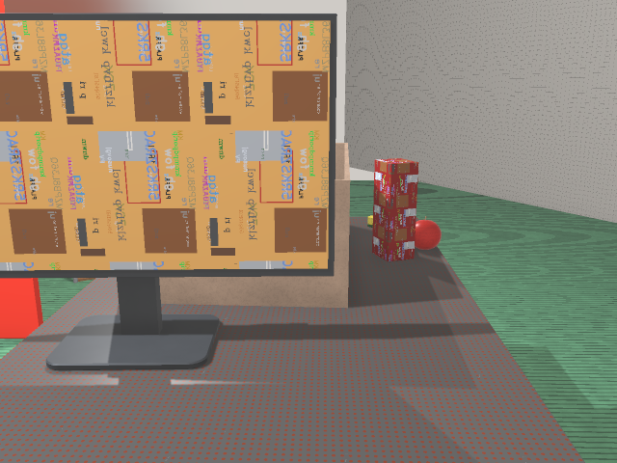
3D dist point <174, 285> to the monitor near <164, 164> (inches): 11.0
3D dist point <85, 345> to the box near <394, 208> (inches): 26.3
3D dist point <140, 253> to point <311, 75> (inches): 13.5
